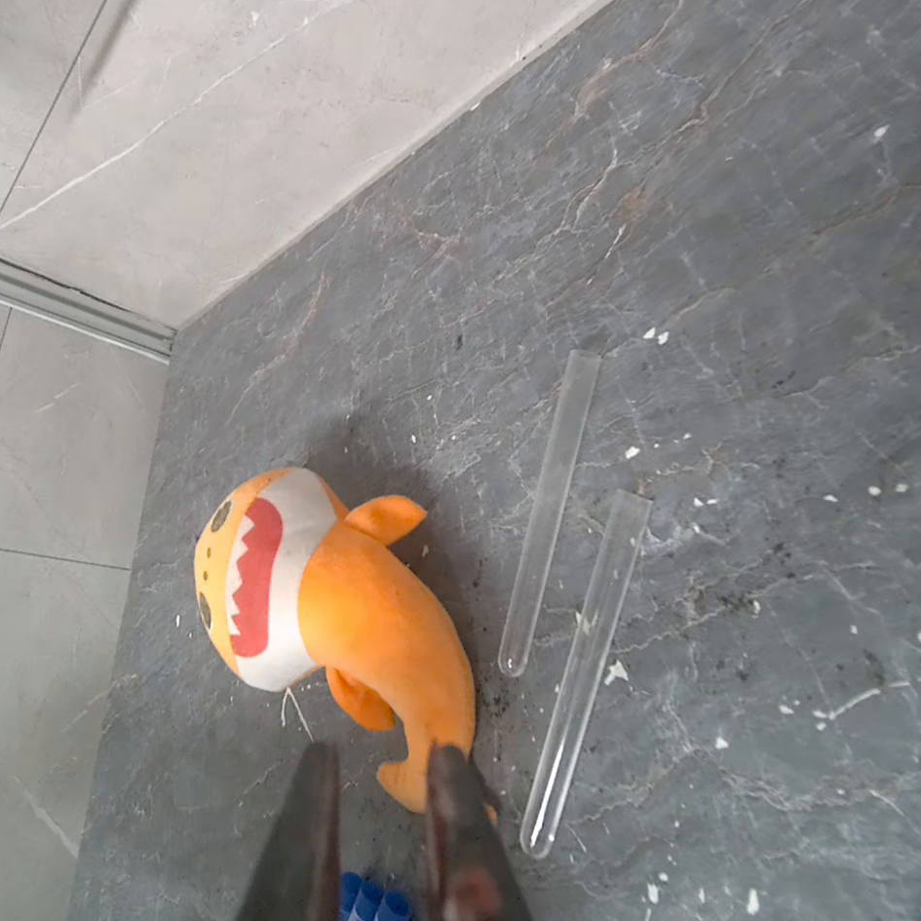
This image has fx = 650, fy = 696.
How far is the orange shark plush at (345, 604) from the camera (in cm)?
36.6
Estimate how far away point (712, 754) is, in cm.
24.2
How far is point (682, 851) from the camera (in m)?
0.241
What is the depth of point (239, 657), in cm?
37.7
